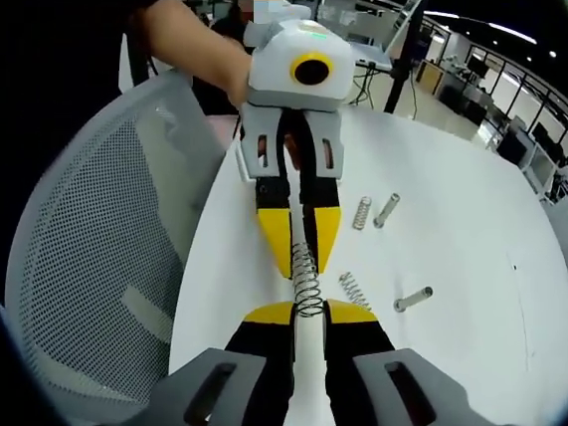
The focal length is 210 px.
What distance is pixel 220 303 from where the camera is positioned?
0.659 ft

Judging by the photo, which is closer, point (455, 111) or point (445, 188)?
point (445, 188)

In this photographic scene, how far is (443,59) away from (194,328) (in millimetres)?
6133

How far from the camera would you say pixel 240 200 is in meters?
0.283

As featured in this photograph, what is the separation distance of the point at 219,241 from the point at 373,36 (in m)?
5.392

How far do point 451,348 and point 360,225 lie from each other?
0.712ft

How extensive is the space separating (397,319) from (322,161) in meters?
0.193

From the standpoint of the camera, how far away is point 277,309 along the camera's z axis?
0.332 ft

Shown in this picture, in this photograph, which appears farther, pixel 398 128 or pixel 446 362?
pixel 398 128

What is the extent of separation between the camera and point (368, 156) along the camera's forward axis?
0.365 metres

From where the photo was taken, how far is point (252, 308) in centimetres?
20.0

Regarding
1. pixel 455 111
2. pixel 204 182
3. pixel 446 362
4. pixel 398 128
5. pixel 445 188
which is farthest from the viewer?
pixel 455 111

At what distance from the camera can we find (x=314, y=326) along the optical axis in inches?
7.54

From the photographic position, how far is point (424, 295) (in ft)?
0.518

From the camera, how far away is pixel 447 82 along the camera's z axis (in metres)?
2.806

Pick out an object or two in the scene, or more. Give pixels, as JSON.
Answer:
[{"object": "mesh chair", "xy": [106, 245]}]

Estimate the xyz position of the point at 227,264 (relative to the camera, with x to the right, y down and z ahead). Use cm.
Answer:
(-6.4, 5.7, 22.8)

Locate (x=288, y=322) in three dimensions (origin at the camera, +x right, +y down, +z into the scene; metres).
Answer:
(0.001, 0.050, 0.087)
